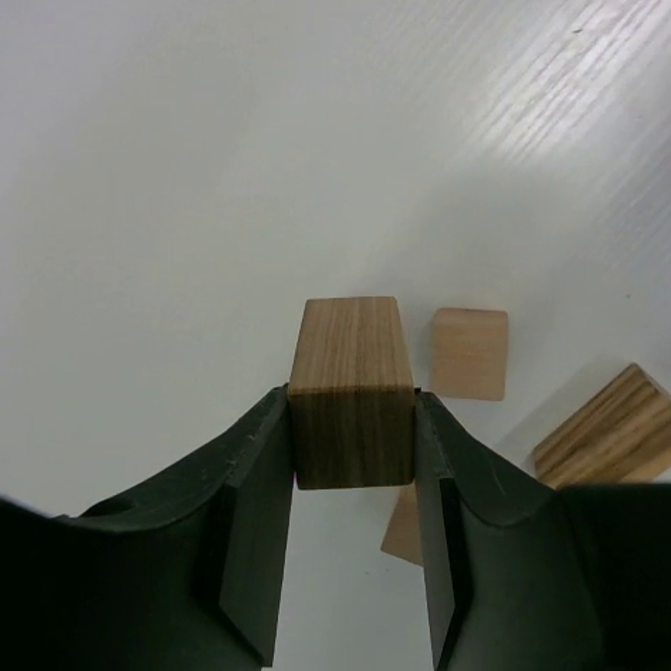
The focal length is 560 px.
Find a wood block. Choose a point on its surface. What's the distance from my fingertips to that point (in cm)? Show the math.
Where the fingertips would meet: at (354, 400), depth ≈ 14.9 cm
Wood block: at (351, 393), depth ≈ 13.2 cm
Ahead = object depth − fingertip depth = 13.2 − 14.9 = -1.7 cm
Right of the fingertips ≈ 0.0 cm
Down from the fingertips ≈ -0.4 cm
Straight-line distance = √(ahead² + right² + down²) = √((-1.7)² + 0.0² + (-0.4)²) = 1.7 cm
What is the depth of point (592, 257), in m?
0.224
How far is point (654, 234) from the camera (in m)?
0.217
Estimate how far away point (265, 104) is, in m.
0.236
